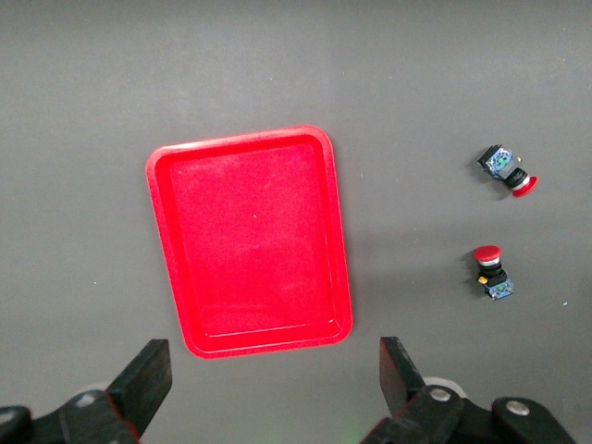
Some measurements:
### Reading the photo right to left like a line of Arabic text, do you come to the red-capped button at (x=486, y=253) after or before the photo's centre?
before

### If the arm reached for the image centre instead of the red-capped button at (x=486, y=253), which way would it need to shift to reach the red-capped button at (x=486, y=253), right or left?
right

